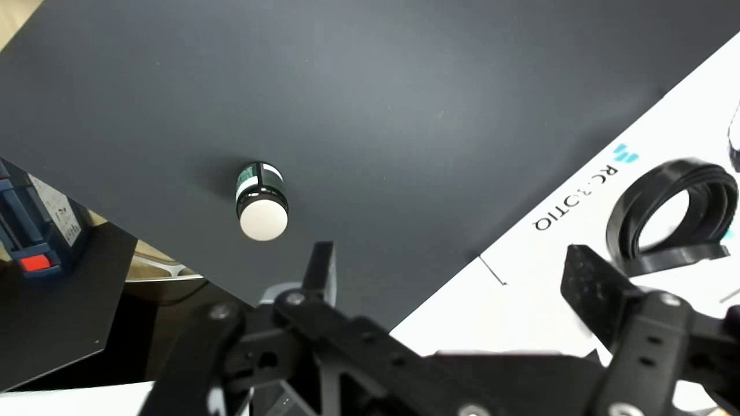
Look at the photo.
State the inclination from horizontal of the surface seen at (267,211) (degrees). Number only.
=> 6
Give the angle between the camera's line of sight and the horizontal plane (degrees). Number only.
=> 59
